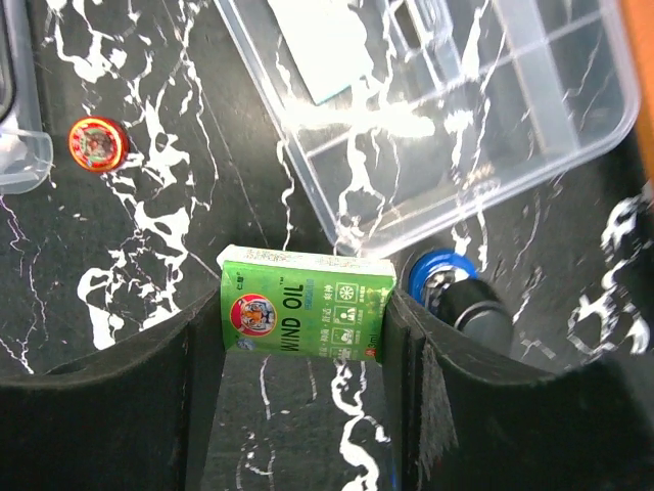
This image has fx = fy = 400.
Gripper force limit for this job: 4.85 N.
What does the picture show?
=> A black gripper holds a green Wind Oil box over a black surface with white veins, with clear plastic containers and a small red round item nearby.
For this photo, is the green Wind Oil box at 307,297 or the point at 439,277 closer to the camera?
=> the green Wind Oil box
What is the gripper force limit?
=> 4.85 N
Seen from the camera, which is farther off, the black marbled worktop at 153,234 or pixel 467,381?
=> the black marbled worktop at 153,234
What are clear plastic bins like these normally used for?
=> Storing and organising small items
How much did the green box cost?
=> Can't tell; no price is visible
